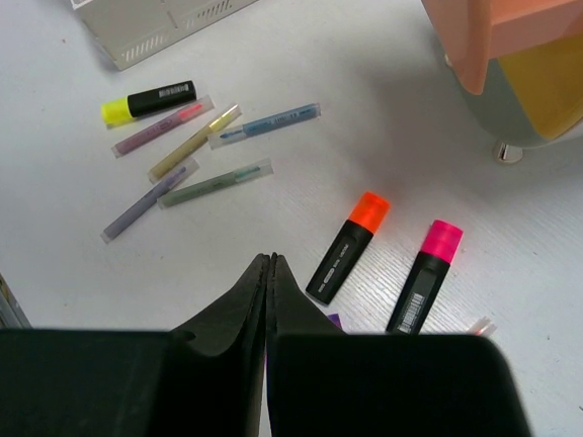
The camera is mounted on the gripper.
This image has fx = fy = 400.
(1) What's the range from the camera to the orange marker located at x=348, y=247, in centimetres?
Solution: It's about 34.2 cm away.
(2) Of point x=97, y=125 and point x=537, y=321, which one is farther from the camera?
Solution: The farther one is point x=97, y=125.
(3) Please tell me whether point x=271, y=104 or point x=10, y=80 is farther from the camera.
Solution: Probably point x=10, y=80.
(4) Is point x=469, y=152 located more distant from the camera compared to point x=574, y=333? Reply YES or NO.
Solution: YES
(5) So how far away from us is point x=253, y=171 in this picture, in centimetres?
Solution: Somewhere near 39.0 cm.
